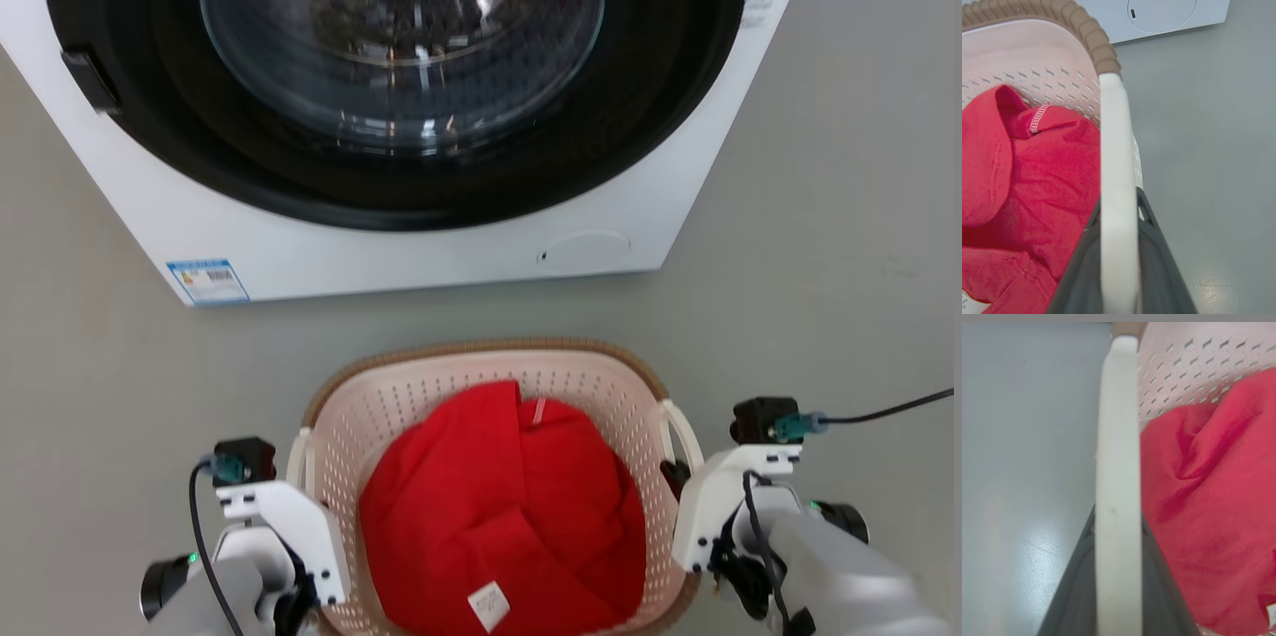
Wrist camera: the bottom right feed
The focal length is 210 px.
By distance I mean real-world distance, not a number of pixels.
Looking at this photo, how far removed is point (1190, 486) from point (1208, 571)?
0.055m

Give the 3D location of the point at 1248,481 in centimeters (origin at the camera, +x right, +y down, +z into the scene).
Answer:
(8.4, 0.2, 13.4)

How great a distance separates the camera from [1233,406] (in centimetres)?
14.3

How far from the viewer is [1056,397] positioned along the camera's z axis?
215 mm

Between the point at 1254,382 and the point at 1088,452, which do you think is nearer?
the point at 1254,382

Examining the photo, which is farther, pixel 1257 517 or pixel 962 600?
pixel 962 600

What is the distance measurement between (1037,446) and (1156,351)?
144 mm

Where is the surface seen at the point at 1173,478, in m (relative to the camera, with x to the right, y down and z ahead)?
(0.037, 0.000, 0.142)

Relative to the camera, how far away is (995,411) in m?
0.206

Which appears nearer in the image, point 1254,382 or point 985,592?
point 1254,382

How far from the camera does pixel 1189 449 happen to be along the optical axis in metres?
0.144

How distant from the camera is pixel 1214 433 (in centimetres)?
14.2

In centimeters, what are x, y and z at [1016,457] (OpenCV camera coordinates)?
(-10.1, -2.1, 20.6)

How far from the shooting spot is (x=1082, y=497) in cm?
20.8

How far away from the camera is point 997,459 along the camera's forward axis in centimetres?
20.3

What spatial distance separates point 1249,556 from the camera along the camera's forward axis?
0.128 metres

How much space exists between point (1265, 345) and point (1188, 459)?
8.8cm

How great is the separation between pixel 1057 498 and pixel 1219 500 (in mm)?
145

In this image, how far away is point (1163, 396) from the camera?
164 millimetres

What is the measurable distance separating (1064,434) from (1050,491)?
0.195ft

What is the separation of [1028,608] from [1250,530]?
199 millimetres
